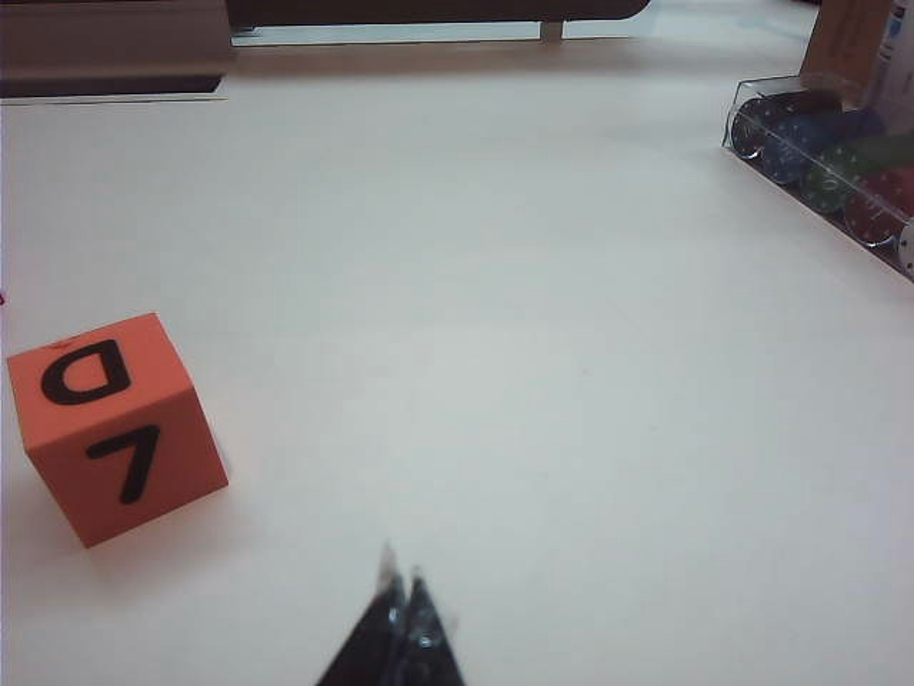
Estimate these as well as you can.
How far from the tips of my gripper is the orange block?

About 150 mm

